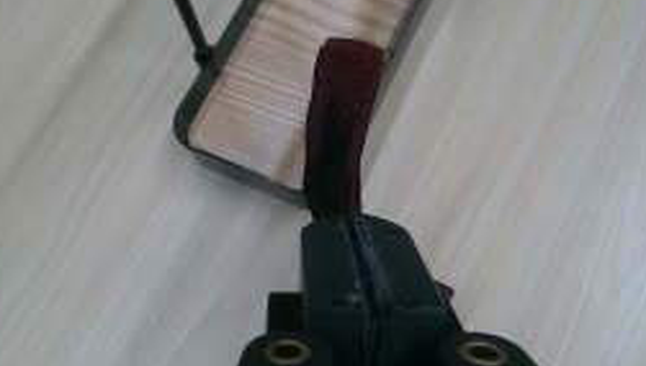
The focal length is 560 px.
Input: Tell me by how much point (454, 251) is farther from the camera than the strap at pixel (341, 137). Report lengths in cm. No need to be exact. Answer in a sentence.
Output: The range offset of point (454, 251) beyond the strap at pixel (341, 137) is 17 cm.
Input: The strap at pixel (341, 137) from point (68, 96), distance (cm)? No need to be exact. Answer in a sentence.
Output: Measured in 3D, the distance from the strap at pixel (341, 137) to point (68, 96) is 28 cm.
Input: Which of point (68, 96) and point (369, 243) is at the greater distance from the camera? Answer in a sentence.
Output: Looking at point (68, 96) and point (369, 243), the one further back is point (68, 96).
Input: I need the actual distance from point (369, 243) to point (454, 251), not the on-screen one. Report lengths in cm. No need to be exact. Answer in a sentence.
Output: Measured point to point, point (369, 243) and point (454, 251) are 21 cm apart.
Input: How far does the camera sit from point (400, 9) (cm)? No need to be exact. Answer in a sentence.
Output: From the lens, point (400, 9) is about 35 cm away.
